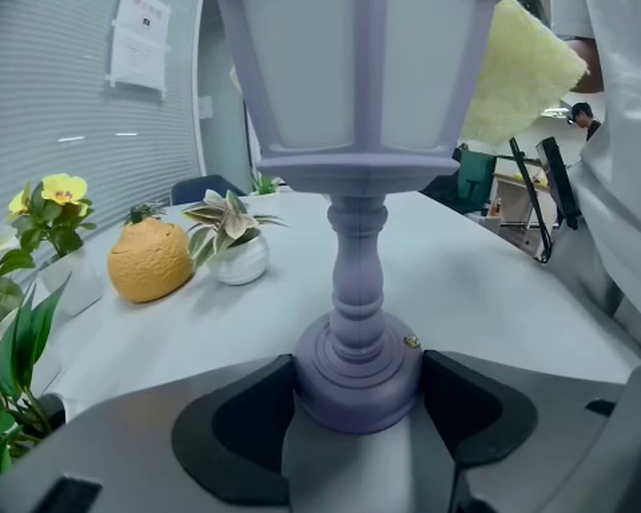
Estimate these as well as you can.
Operator: Estimate depth: the lamp near (358, 111). Give it in m. Answer in a sentence.
Robot: The picture puts the lamp near (358, 111) at a depth of 0.031 m.
Operator: Estimate depth: point (259, 357). Give it in m. Answer in a sentence.
Robot: The picture puts point (259, 357) at a depth of 0.124 m.
Operator: Estimate depth: point (428, 417). Give it in m. Answer in a sentence.
Robot: The picture puts point (428, 417) at a depth of 0.076 m.
Operator: Estimate depth: point (211, 329). Give it in m. Answer in a sentence.
Robot: The picture puts point (211, 329) at a depth of 0.149 m.
Operator: Estimate depth: point (411, 182). Give it in m. Answer in a sentence.
Robot: The picture puts point (411, 182) at a depth of 0.042 m.
Operator: Estimate depth: point (361, 235). Give it in m. Answer in a sentence.
Robot: The picture puts point (361, 235) at a depth of 0.059 m.
